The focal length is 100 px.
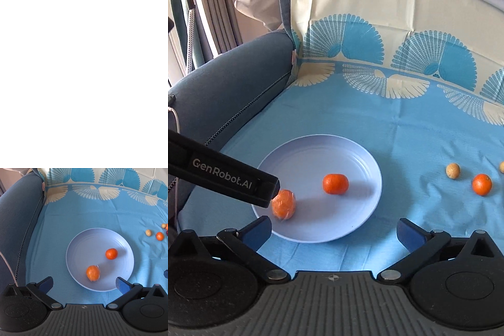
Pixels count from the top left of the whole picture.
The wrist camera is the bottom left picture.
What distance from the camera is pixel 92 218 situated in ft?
1.175

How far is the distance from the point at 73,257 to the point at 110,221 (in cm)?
20.8

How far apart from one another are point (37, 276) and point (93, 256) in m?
0.172

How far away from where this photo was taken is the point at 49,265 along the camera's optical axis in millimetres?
262

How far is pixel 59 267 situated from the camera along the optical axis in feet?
0.862

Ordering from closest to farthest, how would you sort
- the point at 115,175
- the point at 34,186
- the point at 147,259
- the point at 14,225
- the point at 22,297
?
1. the point at 22,297
2. the point at 14,225
3. the point at 147,259
4. the point at 34,186
5. the point at 115,175

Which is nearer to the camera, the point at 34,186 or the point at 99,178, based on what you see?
the point at 34,186

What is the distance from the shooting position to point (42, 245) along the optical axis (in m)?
0.291

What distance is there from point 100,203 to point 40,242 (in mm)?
312

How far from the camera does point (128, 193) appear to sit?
0.446 m

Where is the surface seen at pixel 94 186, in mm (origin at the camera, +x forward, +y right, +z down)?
(456, 56, -373)

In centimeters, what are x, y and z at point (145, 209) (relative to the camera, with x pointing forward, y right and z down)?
(39.4, 31.8, -22.5)

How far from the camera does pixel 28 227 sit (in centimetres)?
30.6

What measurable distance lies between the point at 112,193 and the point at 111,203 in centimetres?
9.9

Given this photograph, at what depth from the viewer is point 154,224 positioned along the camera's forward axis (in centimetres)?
35.1

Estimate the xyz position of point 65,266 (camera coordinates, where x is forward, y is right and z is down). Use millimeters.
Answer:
(265, -51, 40)

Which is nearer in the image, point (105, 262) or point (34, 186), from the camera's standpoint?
point (105, 262)

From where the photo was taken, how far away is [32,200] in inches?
12.59

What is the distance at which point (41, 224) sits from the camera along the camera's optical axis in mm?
340

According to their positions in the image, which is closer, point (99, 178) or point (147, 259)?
point (147, 259)

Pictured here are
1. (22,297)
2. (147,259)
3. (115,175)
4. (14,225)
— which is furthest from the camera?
(115,175)

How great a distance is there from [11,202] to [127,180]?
1.960ft

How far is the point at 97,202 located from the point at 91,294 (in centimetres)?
38.3
